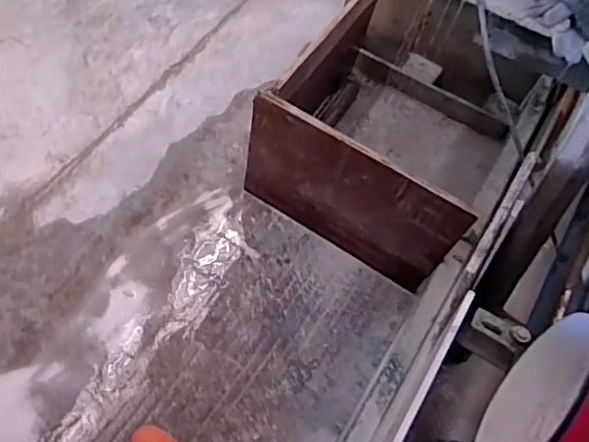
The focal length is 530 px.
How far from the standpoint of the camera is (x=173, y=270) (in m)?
1.411

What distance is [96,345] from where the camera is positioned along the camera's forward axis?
1.270 m

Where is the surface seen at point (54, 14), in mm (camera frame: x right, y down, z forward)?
(-850, -731, 1833)

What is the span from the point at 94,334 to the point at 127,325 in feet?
0.271

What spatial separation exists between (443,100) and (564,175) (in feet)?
2.797

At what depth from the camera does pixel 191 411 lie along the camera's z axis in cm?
123.2

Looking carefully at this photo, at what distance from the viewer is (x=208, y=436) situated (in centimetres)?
120.8

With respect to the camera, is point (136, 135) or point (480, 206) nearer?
point (480, 206)

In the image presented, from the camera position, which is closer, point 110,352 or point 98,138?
point 110,352

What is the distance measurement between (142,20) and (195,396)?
1326mm

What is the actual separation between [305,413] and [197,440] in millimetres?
264

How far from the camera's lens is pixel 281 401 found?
1.280 metres

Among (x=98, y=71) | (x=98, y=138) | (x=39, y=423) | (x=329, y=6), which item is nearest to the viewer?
(x=39, y=423)

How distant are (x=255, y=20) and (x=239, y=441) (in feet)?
4.771

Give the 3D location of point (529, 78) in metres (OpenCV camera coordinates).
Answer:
(0.702, -0.428, 1.710)

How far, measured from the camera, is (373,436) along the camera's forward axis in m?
1.048

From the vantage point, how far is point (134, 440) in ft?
3.743

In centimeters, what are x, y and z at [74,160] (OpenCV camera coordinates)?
(-64.8, -17.9, 152.4)

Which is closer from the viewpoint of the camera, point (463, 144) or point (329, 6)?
point (463, 144)

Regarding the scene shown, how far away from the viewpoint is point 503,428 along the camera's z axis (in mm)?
832

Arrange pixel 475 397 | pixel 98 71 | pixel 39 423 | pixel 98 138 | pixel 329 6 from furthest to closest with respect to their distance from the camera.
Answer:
1. pixel 329 6
2. pixel 98 71
3. pixel 98 138
4. pixel 475 397
5. pixel 39 423

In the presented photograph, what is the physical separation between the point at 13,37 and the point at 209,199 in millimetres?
946

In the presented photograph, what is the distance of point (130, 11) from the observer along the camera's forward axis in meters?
1.895
